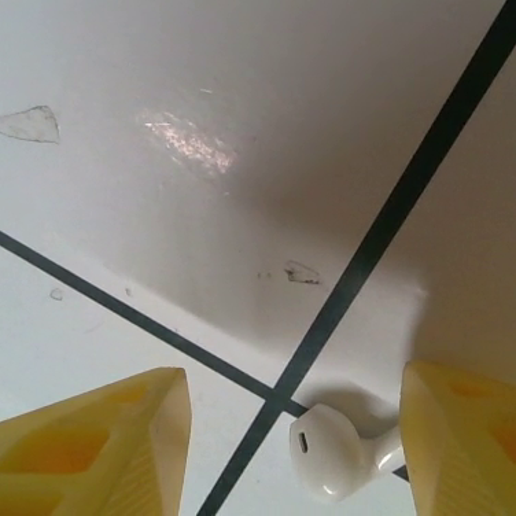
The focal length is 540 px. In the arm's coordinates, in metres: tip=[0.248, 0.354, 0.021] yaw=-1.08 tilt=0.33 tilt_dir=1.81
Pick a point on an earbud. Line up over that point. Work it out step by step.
Earbud: at (335, 461)
Going straight down, the gripper lands at: (309, 358)
Error right in the picture: about 0.006 m
Error up in the picture: about -0.020 m
Picture right, in the arm's axes = (cos(yaw), sin(yaw)) = (cos(-1.08), sin(-1.08)) = (0.471, -0.882)
Picture up, in the arm's axes = (-sin(yaw), cos(yaw)) = (0.882, 0.471)
Move = error right * picture right + error up * picture up = 0.006 * (0.471, -0.882) + (-0.020) * (0.882, 0.471) = (-0.015, -0.015) m
Goal = tip + move = (0.248, 0.354) + (-0.015, -0.015) = (0.233, 0.339) m
Distance to move = sqrt((-0.015)^2 + (-0.015)^2) = 0.021 m
Lined up already (within 0.02 m)? 0.021 >= 0.02, so no
